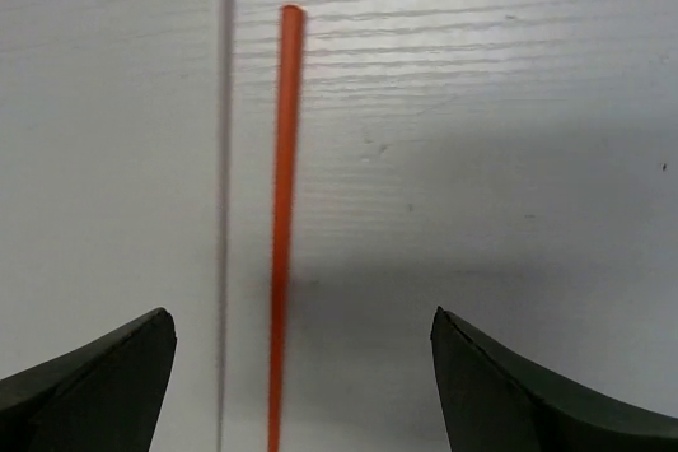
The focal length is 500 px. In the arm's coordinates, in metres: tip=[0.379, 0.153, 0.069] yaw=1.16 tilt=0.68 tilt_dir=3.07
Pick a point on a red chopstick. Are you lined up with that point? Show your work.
Red chopstick: at (293, 17)
Spot straight below the gripper: (339, 279)
Offset right in the picture ≈ -0.017 m
Offset up in the picture ≈ 0.093 m
Picture right, in the arm's axes = (cos(yaw), sin(yaw)) = (cos(1.16), sin(1.16)) = (0.399, 0.917)
Picture up, in the arm's axes = (-sin(yaw), cos(yaw)) = (-0.917, 0.399)
Move = offset right × picture right + offset up × picture up = -0.017 × (0.399, 0.917) + 0.093 × (-0.917, 0.399) = (-0.092, 0.022) m
New position = tip + move = (0.379, 0.153) + (-0.092, 0.022) = (0.287, 0.175) m
Distance to move = √((-0.092)² + 0.022²) = 0.095 m
Lined up (within 0.02 m)? 0.095 ≥ 0.02, so no
